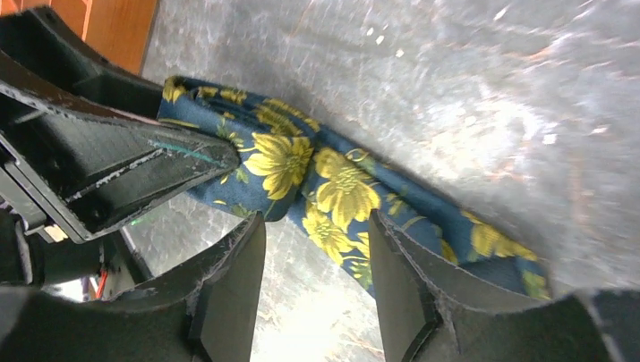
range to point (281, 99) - 236mm
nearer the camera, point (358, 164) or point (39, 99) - point (39, 99)
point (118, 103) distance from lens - 212mm
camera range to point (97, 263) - 393mm
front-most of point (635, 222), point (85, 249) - point (635, 222)
